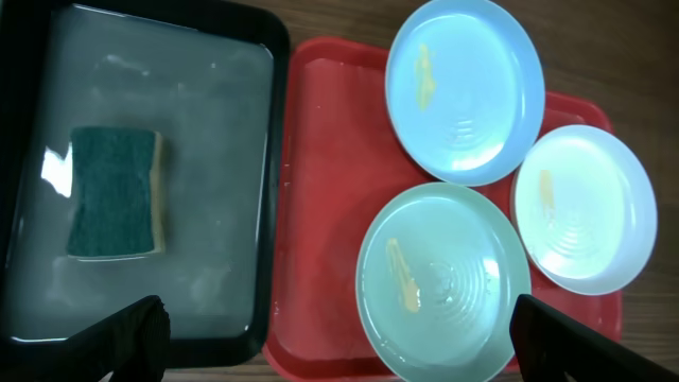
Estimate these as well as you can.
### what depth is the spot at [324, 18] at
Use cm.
Depth: 33.6 centimetres.

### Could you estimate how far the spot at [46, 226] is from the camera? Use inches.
9.7 inches, roughly.

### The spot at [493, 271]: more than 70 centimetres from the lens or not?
no

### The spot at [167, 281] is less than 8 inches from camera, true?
no

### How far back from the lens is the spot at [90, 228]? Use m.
Approximately 0.232 metres.

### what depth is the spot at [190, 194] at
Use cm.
Estimated at 28.0 centimetres.

